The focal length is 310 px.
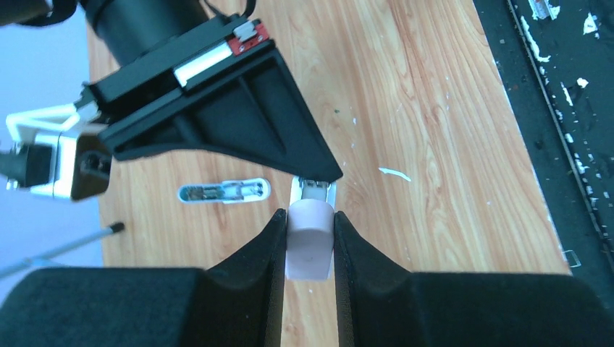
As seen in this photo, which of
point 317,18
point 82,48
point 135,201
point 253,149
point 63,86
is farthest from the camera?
point 82,48

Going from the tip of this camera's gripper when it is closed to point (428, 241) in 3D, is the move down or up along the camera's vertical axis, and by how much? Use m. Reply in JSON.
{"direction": "down", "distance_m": 0.042}

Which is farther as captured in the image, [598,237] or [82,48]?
[82,48]

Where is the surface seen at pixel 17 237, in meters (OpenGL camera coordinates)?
(-0.489, -0.101, -0.513)

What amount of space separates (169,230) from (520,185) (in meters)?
0.471

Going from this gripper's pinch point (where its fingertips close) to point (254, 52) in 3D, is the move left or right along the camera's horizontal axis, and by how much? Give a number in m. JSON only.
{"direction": "left", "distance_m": 0.027}

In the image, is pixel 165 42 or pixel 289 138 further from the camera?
pixel 289 138

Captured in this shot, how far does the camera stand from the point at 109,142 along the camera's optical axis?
0.504 ft

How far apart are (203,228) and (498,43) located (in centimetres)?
41.4

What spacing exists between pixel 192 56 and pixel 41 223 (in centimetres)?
59.6

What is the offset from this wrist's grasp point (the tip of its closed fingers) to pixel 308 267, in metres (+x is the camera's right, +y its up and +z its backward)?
(-0.001, -0.025, -0.002)

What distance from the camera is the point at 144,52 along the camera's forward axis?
15.1cm

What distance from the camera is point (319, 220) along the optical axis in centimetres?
13.1

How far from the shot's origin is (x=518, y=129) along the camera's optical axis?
25.6cm

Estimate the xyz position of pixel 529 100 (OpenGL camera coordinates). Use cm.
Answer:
(17.9, 6.2, -25.4)

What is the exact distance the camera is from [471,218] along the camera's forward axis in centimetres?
27.1

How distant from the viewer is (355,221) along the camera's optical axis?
0.328m

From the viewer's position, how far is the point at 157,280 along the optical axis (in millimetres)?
34

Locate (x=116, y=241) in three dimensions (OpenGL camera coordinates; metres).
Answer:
(-0.364, -0.120, -0.577)

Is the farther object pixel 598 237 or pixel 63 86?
pixel 63 86

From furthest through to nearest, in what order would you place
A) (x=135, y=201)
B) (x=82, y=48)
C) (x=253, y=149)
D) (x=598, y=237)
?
(x=82, y=48) → (x=135, y=201) → (x=598, y=237) → (x=253, y=149)

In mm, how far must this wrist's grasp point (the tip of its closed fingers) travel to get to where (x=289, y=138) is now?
51

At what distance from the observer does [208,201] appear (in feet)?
1.277

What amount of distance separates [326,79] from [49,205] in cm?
55.7

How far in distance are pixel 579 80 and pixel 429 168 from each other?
0.129m

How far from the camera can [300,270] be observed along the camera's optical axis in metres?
0.153

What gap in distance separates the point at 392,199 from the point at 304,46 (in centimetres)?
21.2
